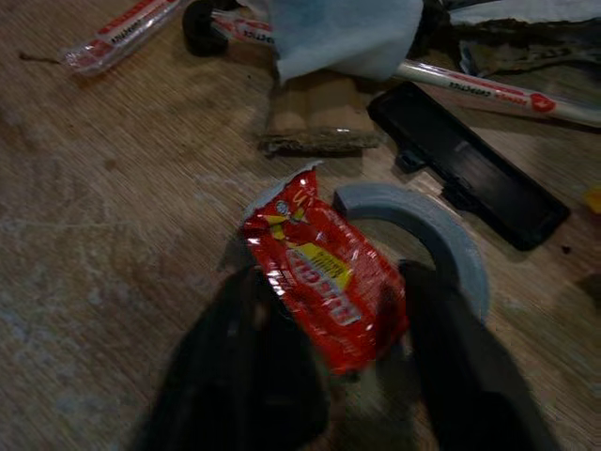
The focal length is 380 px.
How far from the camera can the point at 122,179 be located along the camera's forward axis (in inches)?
5.50

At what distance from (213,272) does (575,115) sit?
0.149m

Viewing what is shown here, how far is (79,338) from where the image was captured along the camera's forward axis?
0.114 metres

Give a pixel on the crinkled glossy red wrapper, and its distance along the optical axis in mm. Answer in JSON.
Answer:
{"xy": [324, 276], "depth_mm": 109}

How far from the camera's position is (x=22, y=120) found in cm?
15.3

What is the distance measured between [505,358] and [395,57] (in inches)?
4.14

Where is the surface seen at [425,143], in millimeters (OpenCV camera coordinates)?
(48, -30, 147)

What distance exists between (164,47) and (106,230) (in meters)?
0.088

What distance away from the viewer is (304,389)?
0.337ft

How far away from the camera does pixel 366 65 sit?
0.448 ft

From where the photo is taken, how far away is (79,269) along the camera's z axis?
4.90 inches

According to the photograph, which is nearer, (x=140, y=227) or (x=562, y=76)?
(x=140, y=227)

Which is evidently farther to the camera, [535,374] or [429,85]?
[429,85]

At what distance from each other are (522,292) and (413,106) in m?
0.080

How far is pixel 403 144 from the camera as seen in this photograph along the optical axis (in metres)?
0.150

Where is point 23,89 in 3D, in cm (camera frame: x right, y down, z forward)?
(-11.7, -5.5, 16.0)

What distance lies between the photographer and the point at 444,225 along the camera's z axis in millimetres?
125

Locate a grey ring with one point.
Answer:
(442, 235)
